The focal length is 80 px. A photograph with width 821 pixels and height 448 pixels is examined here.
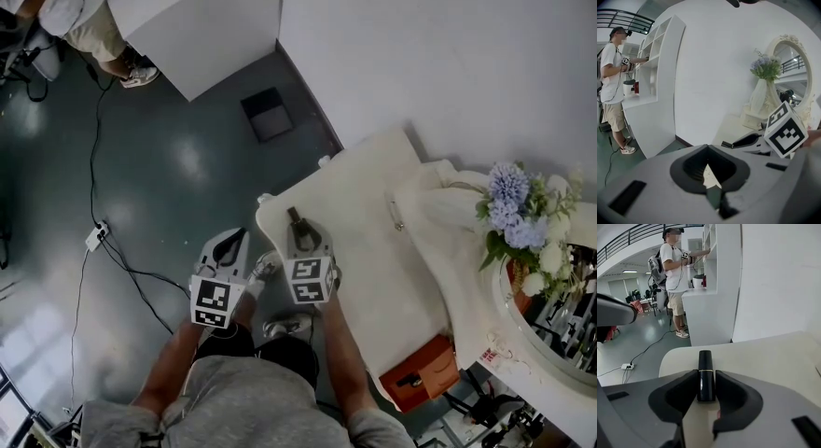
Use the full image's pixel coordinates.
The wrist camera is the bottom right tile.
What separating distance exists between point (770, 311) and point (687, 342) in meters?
1.201

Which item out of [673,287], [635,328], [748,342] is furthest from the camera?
[635,328]

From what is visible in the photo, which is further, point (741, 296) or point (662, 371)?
point (741, 296)

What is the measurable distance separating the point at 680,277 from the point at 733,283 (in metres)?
0.635

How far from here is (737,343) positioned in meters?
0.172

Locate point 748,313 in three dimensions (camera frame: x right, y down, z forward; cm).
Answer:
(35.8, -19.6, 66.6)

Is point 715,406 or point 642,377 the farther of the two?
point 642,377

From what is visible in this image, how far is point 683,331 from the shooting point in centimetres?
140.6

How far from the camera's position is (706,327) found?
3.233 ft

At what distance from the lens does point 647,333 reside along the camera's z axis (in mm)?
1512

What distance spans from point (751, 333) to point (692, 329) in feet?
2.120

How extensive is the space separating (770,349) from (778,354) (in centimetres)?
2.0

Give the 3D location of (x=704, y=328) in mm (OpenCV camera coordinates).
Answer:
(-50, -95, 990)

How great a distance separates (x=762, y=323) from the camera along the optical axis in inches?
19.75

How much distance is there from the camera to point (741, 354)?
0.484 ft

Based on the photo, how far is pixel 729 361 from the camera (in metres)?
0.136

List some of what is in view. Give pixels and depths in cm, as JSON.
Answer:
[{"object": "person", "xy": [674, 272], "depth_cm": 76.4}, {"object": "lipstick", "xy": [705, 359], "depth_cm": 12.0}]

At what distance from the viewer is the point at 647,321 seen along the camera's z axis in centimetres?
198.2
